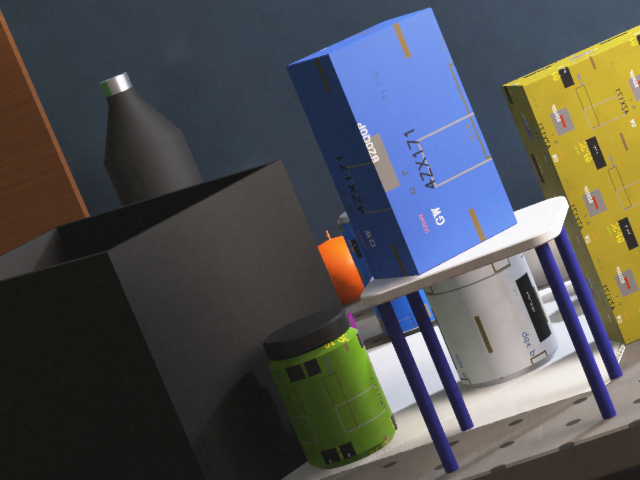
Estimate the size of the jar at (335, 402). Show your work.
Real span ≈ 11.7 cm
Edges: (300, 319), (359, 459)
Apparent span = √((359 − 300)² + (459 − 319)²) = 152 px
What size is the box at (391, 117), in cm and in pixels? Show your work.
Real span ≈ 16.6 cm
Edges: (357, 34), (450, 258)
Apparent span = √((450 − 357)² + (258 − 34)²) = 243 px
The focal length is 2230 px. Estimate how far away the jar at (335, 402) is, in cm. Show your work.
Distance from the camera = focal length × real span / apparent span = 2230 × 11.7 / 152 = 171.7 cm
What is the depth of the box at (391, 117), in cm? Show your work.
Distance from the camera = focal length × real span / apparent span = 2230 × 16.6 / 243 = 152.3 cm
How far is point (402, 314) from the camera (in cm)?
204.1
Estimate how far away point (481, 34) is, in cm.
230.9
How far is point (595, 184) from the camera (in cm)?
167.4
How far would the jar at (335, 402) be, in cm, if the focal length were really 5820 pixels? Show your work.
Distance from the camera = focal length × real span / apparent span = 5820 × 11.7 / 152 = 448.0 cm
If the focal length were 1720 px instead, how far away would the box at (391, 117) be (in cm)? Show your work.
Distance from the camera = focal length × real span / apparent span = 1720 × 16.6 / 243 = 117.5 cm
